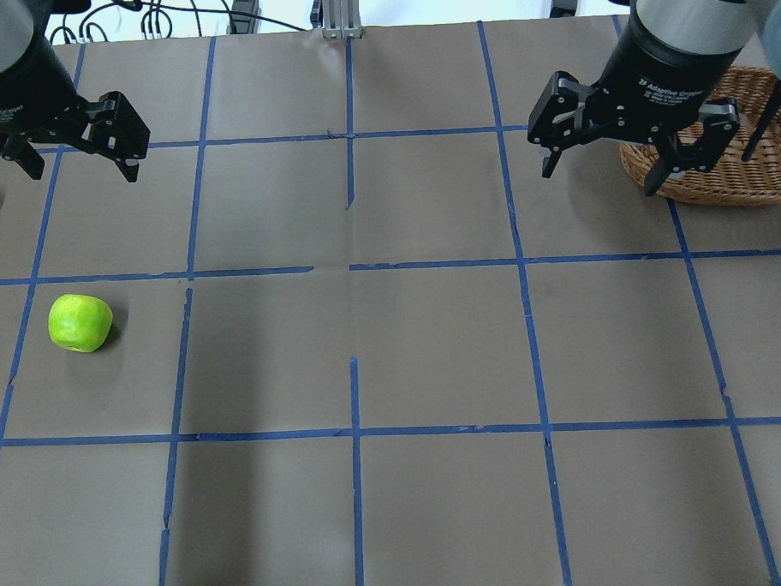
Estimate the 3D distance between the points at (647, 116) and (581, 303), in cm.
45.1
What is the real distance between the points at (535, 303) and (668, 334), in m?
0.181
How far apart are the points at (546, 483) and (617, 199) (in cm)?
43.9
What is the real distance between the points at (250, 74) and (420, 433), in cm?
67.1
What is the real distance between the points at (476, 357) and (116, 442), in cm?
49.7
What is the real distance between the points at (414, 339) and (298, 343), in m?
0.163
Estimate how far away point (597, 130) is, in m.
0.481
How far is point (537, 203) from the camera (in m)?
0.911
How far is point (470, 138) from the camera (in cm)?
96.6
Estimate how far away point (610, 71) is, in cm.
43.7
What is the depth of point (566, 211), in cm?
90.7
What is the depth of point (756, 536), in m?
0.715
